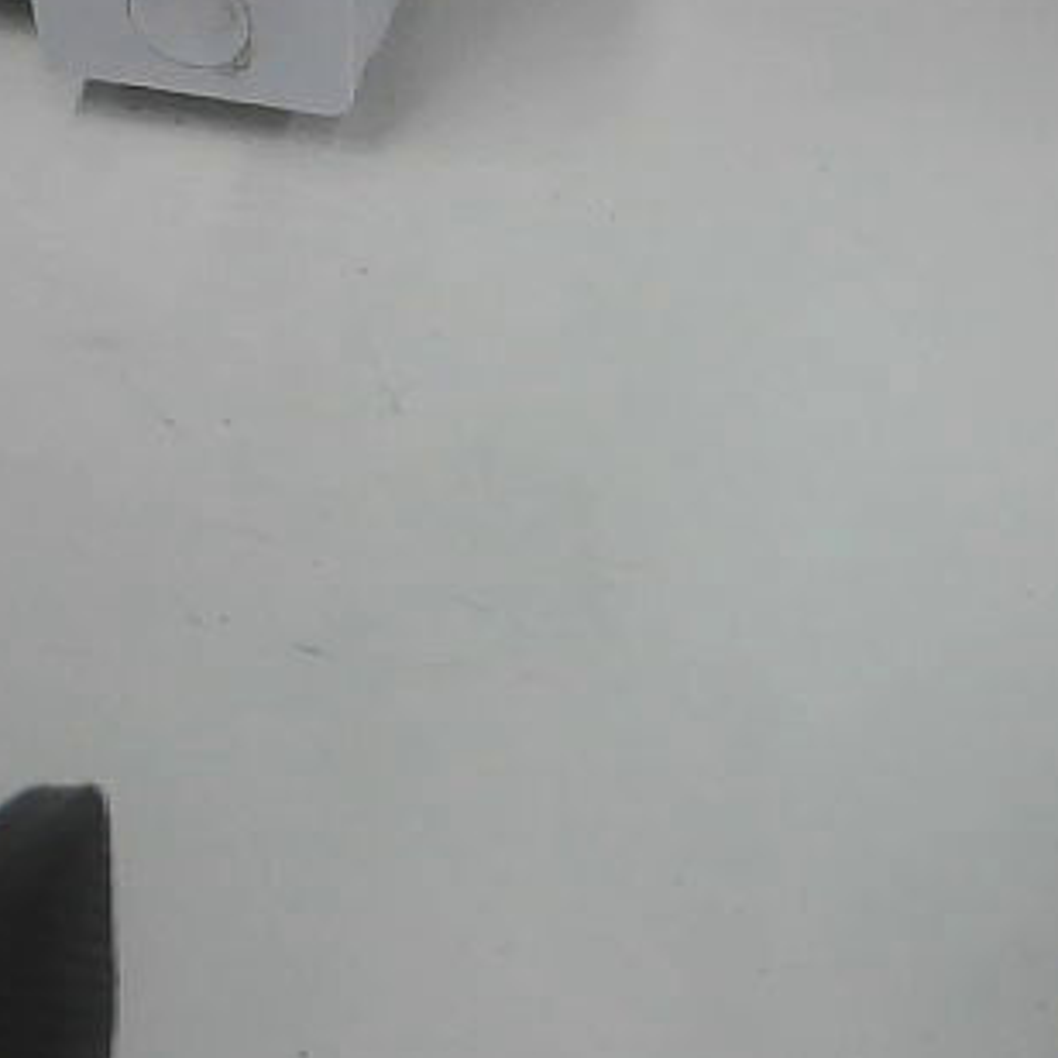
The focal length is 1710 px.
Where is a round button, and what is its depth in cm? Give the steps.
Pixel: (190, 15)
Opposite edges: (132, 15), (249, 15)
Apparent size = 249 - 132 = 117 px
True size ≈ 3.4 cm
Distance from the camera = focal length · true size / apparent size = 1710 · 3.4 / 117 = 49.7 cm
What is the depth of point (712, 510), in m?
0.457
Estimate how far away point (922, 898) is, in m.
0.392
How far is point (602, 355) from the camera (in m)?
0.489
